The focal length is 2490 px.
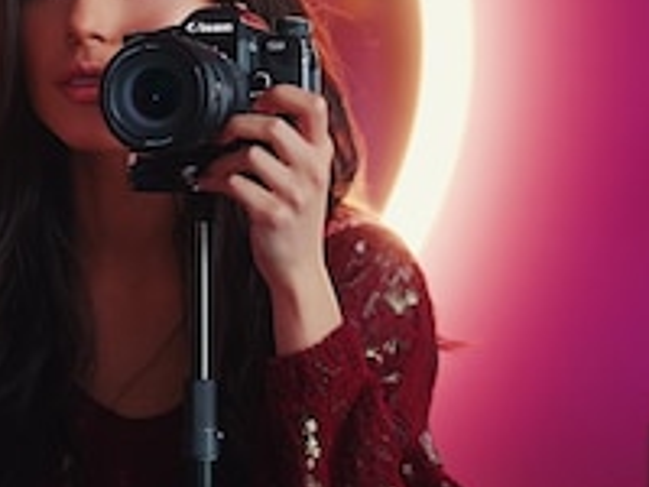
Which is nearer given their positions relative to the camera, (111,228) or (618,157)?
(111,228)

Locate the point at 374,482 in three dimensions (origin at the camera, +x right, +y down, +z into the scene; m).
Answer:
(0.03, 0.14, 1.53)

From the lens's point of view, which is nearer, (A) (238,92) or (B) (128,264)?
(A) (238,92)

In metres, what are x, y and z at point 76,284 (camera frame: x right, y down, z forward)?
(-0.17, 0.03, 1.72)

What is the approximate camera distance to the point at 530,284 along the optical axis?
2974 millimetres

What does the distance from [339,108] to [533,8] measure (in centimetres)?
118

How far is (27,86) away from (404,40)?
1149mm

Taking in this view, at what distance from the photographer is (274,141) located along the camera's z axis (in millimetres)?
1492

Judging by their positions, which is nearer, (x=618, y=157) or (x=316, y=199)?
(x=316, y=199)

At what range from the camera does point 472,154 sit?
9.66 feet

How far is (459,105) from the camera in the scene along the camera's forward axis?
9.24ft

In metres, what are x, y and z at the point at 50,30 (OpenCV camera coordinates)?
(-0.18, -0.14, 1.65)

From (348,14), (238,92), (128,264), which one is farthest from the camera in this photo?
(348,14)

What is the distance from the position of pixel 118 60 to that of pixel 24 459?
26 centimetres

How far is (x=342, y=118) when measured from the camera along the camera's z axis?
5.96 ft

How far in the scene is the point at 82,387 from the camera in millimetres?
1671

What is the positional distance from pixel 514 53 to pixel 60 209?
130 centimetres

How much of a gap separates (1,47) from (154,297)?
202 millimetres

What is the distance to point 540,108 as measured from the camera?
2.97 meters

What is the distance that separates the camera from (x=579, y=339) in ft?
9.86

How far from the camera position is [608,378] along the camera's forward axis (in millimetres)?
3024

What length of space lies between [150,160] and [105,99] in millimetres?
55

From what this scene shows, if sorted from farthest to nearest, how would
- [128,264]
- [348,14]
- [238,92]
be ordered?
[348,14] > [128,264] > [238,92]
